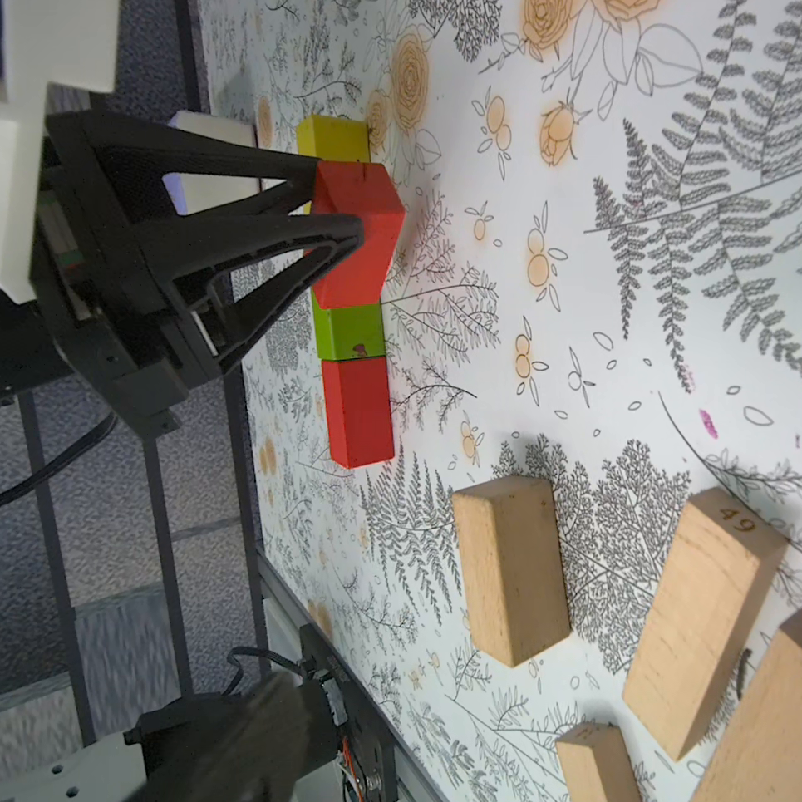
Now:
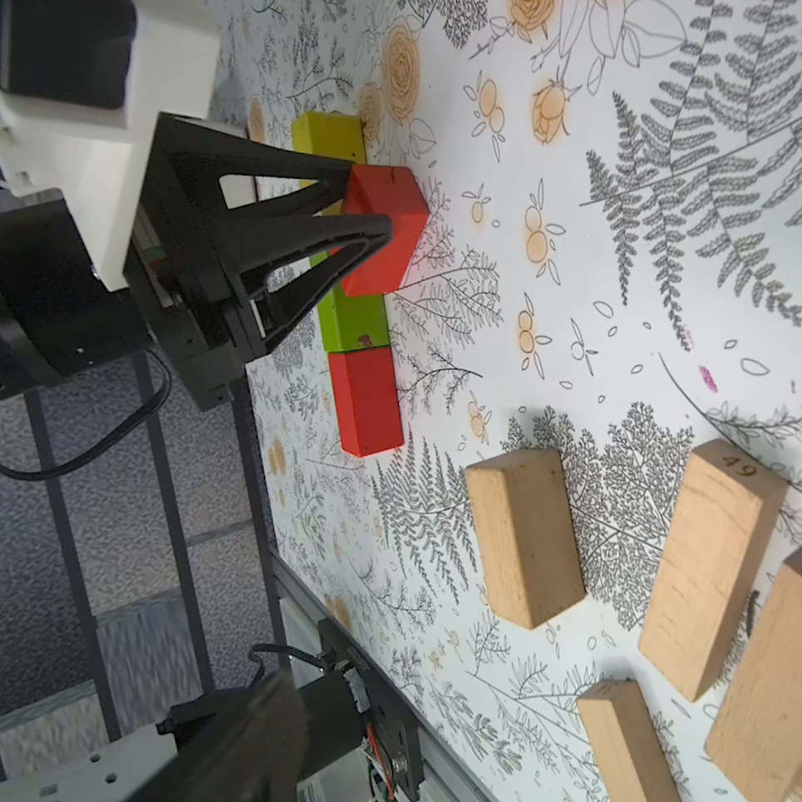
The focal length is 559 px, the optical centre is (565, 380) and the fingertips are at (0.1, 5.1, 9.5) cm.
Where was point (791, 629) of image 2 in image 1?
[784, 699]
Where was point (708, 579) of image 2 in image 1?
[699, 636]
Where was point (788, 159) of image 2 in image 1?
out of view
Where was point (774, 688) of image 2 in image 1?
[762, 758]
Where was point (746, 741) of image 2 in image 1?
out of view
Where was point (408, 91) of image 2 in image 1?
[416, 100]
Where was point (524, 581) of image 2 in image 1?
[507, 616]
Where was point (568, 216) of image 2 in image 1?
[571, 242]
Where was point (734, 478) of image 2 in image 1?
[731, 533]
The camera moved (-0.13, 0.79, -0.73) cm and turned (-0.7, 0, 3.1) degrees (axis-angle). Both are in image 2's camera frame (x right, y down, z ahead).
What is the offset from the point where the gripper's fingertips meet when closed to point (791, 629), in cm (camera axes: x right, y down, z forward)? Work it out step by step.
Match in image 1: (784, 699)
Lens distortion: small
Without the rotation = (784, 699) rotated by (0.7, 0, -3.1) degrees = (799, 678)
Disparity in y = 678 - 629 = 49 px
Pixels from centre = 678 - 380 = 298 px
Depth = (focal length * move down - pixels from centre * move ahead) / disparity = (559 * 0.79 - 298 * (-0.73)) / 49 = (441.61 - (-217.54)) / 49 = 659.15 / 49 = 13.5 cm
Right of the camera: about 5.4 cm
Down from the camera: about 5.6 cm
Offset = (right, down, depth) - fingertips = (5.4, 5.6, 13.5) - (0.1, 5.1, 9.5) = (5.3, 0.5, 4.0) cm
Between the fingers? no
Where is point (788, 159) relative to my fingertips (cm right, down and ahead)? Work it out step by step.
Match in image 1: out of view, so can't triangulate
Depth: about 13.9 cm
Right of the camera: about 5.5 cm
Down from the camera: about -5.1 cm
Offset = (right, down, depth) - fingertips = (5.5, -5.1, 13.9) - (0.1, 5.1, 9.5) = (5.4, -10.2, 4.4) cm
Between the fingers? no
